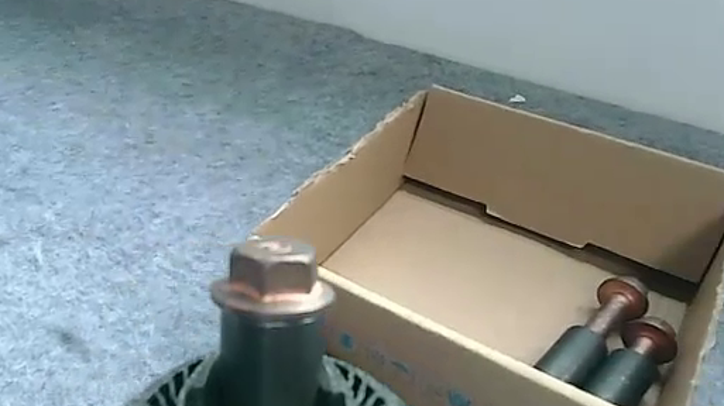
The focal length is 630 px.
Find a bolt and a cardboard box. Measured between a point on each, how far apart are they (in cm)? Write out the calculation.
Bolt: pixel (621, 295), depth ≈ 26.5 cm
Cardboard box: pixel (467, 231), depth ≈ 32.0 cm
Gap across the image ≈ 5.7 cm
Depth gap = 32.0 − 26.5 = 5.5 cm
Straight-line distance = √(gap across the image² + depth gap²) = √(5.7² + 5.5²) = 7.9 cm
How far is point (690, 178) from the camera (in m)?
0.274
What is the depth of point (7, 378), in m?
0.251
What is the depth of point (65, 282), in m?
0.292
